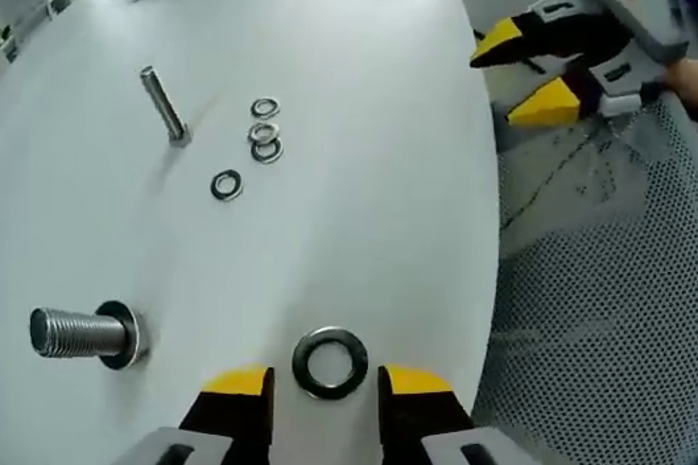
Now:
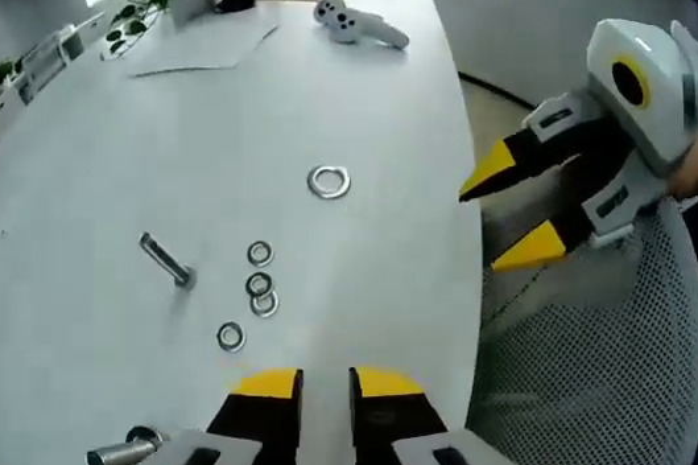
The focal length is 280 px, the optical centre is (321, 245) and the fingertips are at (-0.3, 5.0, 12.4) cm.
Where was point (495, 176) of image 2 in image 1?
[503, 44]
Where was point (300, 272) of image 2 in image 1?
[305, 141]
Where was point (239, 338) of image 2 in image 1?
[236, 185]
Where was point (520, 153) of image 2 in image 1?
[526, 30]
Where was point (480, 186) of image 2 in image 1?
[490, 54]
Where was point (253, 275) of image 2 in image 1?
[256, 125]
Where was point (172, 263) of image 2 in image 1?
[170, 111]
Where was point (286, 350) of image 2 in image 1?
[288, 214]
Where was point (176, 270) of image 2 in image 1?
[173, 120]
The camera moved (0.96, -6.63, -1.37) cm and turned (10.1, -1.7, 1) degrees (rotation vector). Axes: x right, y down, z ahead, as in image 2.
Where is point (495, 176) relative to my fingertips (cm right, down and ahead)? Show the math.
Same point in image 1: (503, 44)
Lens distortion: too large to triangulate
Depth by eye ≈ 14.8 cm
Right of the camera ≈ 11.0 cm
Down from the camera ≈ -4.3 cm
From the fingertips = (right, down, depth) - fingertips = (11.0, -4.3, 14.8) - (-0.3, 5.0, 12.4) = (11.3, -9.3, 2.4) cm
Between the fingers? no
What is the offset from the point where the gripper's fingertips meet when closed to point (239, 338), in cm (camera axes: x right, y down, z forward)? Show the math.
Same point in image 1: (236, 185)
Lens distortion: too large to triangulate
Depth by eye ≈ 17.0 cm
Right of the camera ≈ -5.3 cm
Down from the camera ≈ 6.1 cm
From the fingertips = (right, down, depth) - fingertips = (-5.3, 6.1, 17.0) - (-0.3, 5.0, 12.4) = (-5.0, 1.1, 4.6) cm
Between the fingers? no
